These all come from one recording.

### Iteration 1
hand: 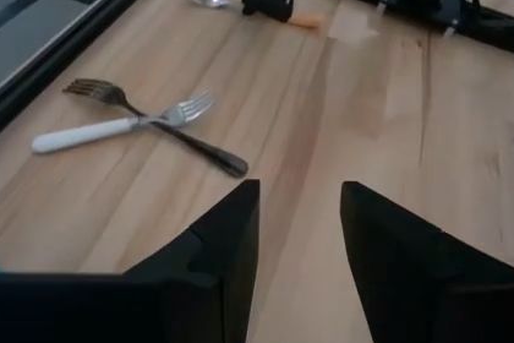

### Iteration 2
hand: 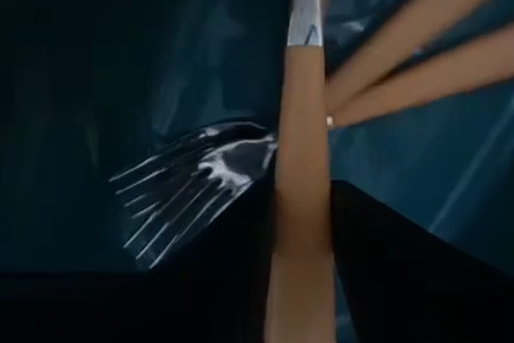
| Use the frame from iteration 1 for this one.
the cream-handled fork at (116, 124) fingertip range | 31 cm |
